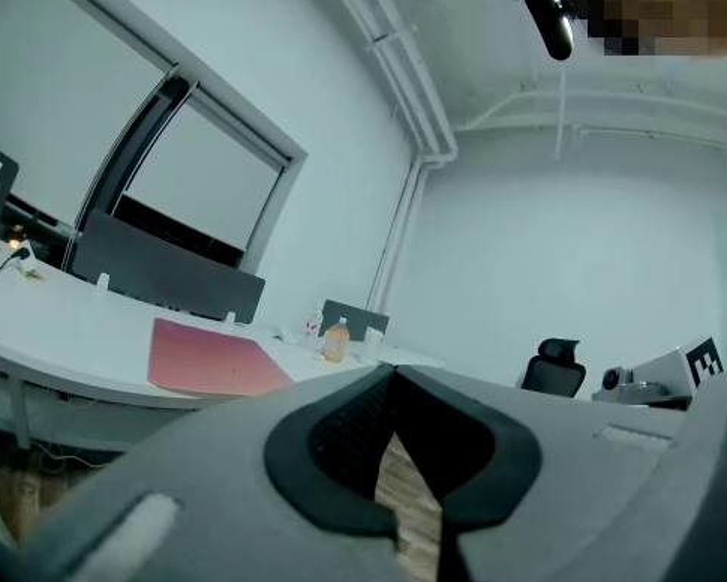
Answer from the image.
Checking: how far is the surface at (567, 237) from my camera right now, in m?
~1.446 m
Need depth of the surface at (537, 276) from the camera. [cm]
~154.9 cm
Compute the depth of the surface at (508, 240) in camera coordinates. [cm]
~171.8 cm
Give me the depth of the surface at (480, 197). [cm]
~192.4 cm
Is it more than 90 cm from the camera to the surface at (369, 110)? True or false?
True
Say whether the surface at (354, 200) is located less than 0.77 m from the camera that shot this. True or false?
False
